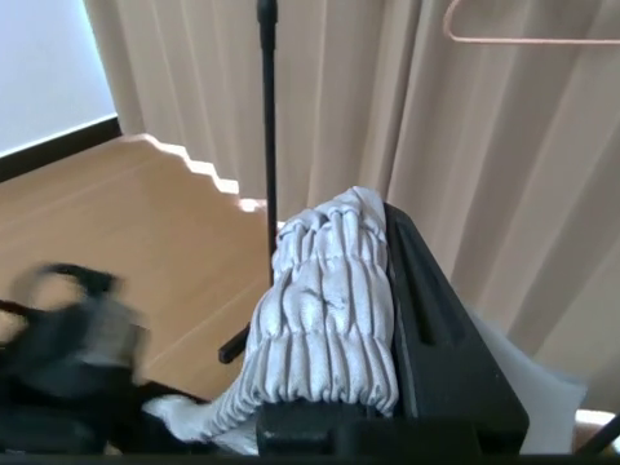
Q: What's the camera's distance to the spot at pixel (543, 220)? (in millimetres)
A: That's 790 mm.
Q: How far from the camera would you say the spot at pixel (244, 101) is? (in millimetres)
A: Somewhere near 1081 mm.
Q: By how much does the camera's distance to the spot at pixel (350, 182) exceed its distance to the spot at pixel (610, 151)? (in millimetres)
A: Roughly 403 mm.
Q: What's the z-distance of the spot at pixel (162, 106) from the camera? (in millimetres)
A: 1329 mm, roughly.
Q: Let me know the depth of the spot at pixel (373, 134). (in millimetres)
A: Approximately 911 mm.
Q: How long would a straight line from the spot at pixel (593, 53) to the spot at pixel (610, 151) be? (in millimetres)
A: They're about 162 mm apart.
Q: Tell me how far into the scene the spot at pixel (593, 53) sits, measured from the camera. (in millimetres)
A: Roughly 587 mm.
